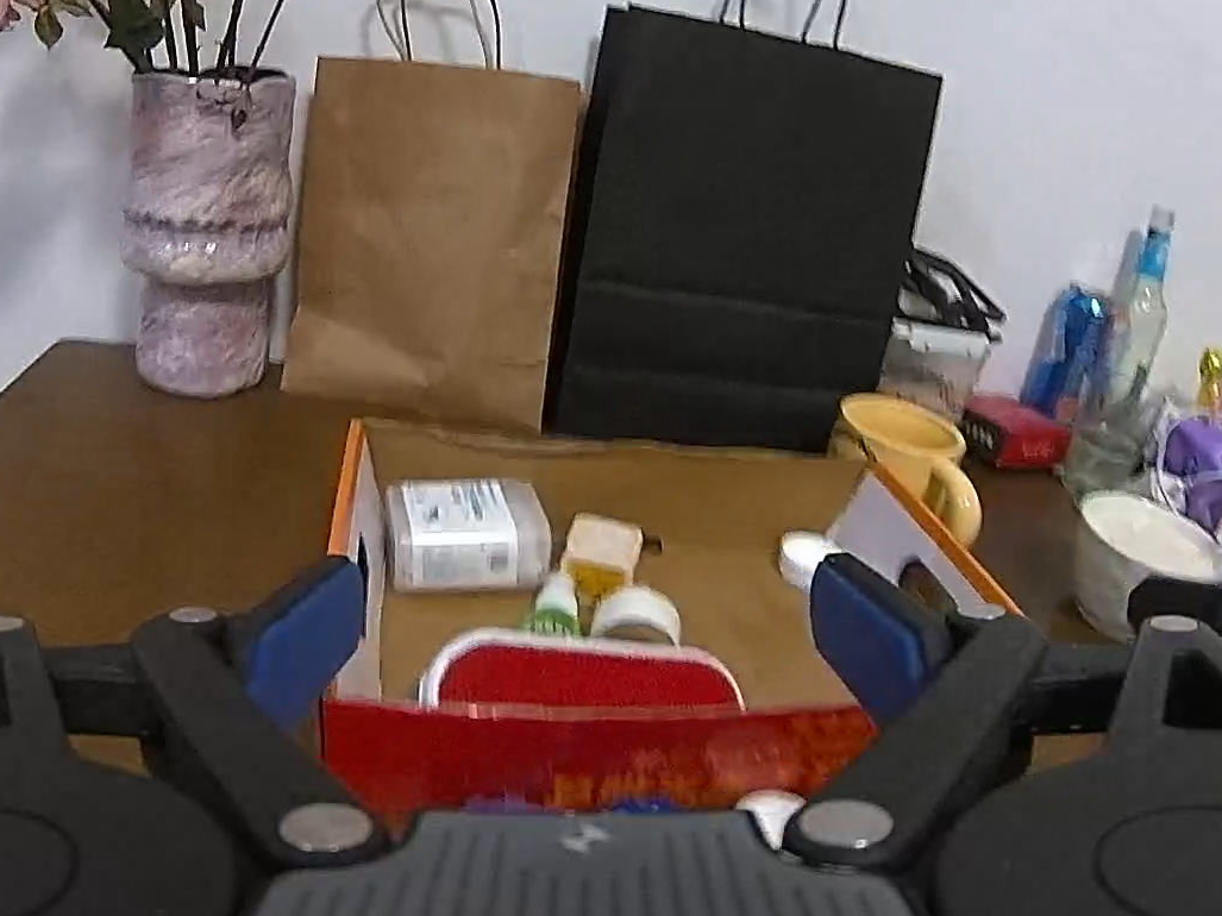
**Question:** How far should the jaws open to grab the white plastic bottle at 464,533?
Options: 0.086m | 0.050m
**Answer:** 0.086m

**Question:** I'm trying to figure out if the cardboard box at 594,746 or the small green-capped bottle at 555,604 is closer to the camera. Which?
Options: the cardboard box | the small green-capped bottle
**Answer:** the cardboard box

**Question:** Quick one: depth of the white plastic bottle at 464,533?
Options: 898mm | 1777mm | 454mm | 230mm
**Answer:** 454mm

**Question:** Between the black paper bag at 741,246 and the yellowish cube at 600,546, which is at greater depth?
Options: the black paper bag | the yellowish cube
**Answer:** the black paper bag

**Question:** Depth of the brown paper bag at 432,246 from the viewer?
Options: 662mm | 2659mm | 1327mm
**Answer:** 662mm

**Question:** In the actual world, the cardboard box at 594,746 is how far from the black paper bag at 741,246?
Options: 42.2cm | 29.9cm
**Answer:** 42.2cm

